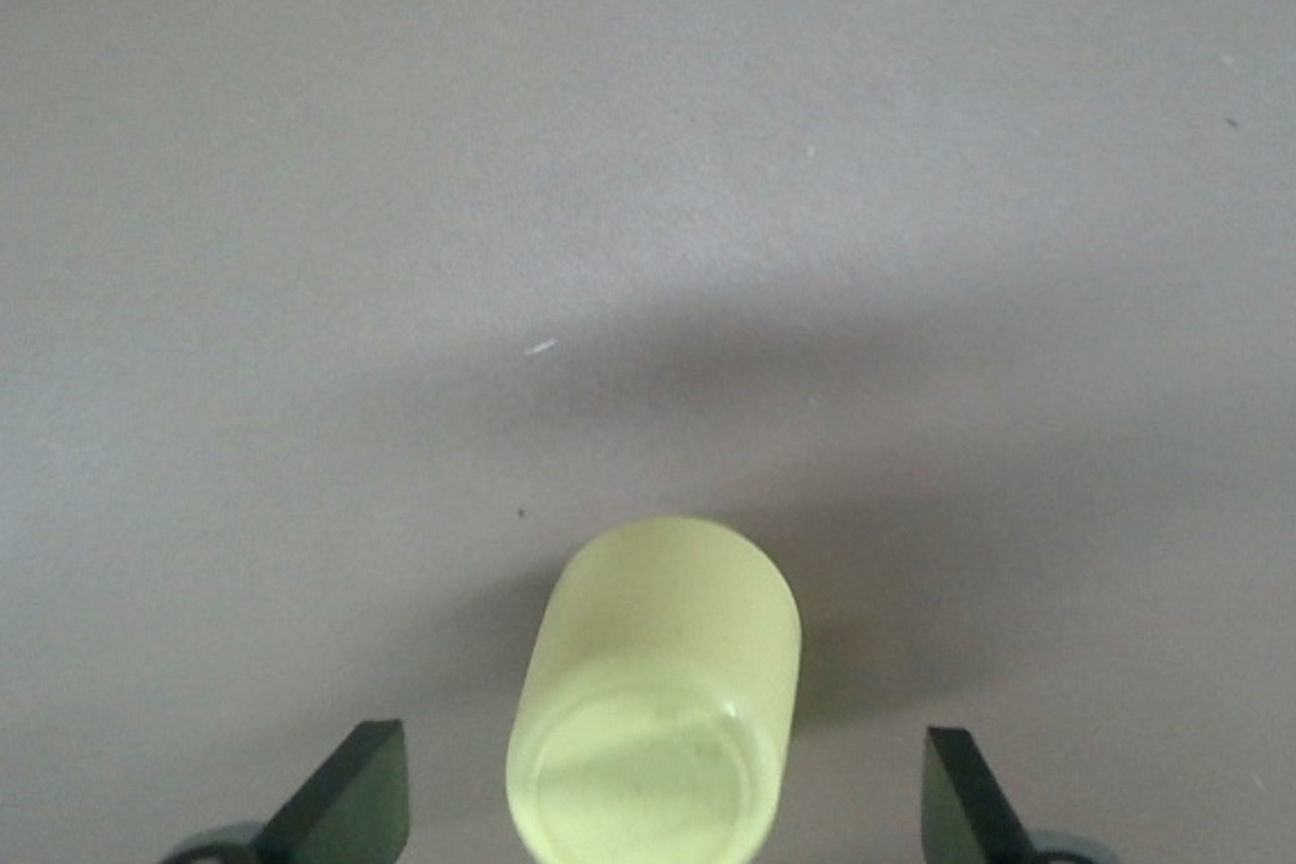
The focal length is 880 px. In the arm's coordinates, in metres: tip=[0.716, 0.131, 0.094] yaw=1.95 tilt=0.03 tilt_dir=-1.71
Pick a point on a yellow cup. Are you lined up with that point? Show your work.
Yellow cup: at (654, 713)
Going straight down, the gripper lands at: (677, 728)
Gap right in the image ≈ -0.004 m
Gap up in the image ≈ 0.003 m
Image right, in the arm's axes = (cos(yaw), sin(yaw)) = (cos(1.95), sin(1.95)) = (-0.370, 0.929)
Image up, in the arm's axes = (-sin(yaw), cos(yaw)) = (-0.929, -0.370)
Move = gap right × image right + gap up × image up = -0.004 × (-0.370, 0.929) + 0.003 × (-0.929, -0.370) = (-0.001, -0.005) m
Target = tip + move = (0.716, 0.131) + (-0.001, -0.005) = (0.715, 0.126) m
Distance to move = √((-0.001)² + (-0.005)²) = 0.005 m
Lined up (within 0.02 m)? 0.005 < 0.02, so yes
